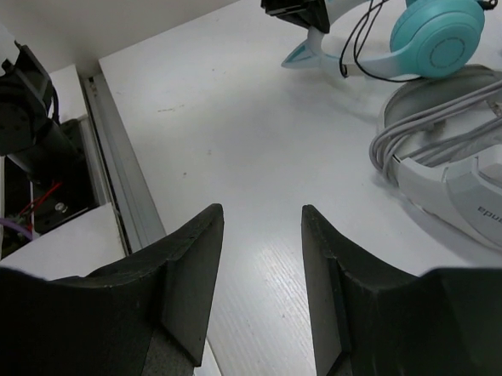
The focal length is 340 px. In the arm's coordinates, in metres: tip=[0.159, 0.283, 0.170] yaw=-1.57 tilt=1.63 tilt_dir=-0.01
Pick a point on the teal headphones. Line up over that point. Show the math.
Teal headphones: pixel (435, 36)
Spot straight below the gripper: (304, 328)
Gap right in the picture ≈ 0.150 m
Gap up in the picture ≈ 0.218 m
Picture right, in the arm's axes = (cos(yaw), sin(yaw)) = (cos(-1.57), sin(-1.57)) = (0.001, -1.000)
Picture up, in the arm's axes = (-sin(yaw), cos(yaw)) = (1.000, 0.001)
Move = gap right * picture right + gap up * picture up = 0.150 * (0.001, -1.000) + 0.218 * (1.000, 0.001) = (0.218, -0.150) m
Target = tip + move = (0.159, 0.283) + (0.218, -0.150) = (0.377, 0.133) m
Length of the move = sqrt(0.218^2 + (-0.150)^2) = 0.265 m
Already lined up (within 0.02 m)? 0.265 >= 0.02, so no
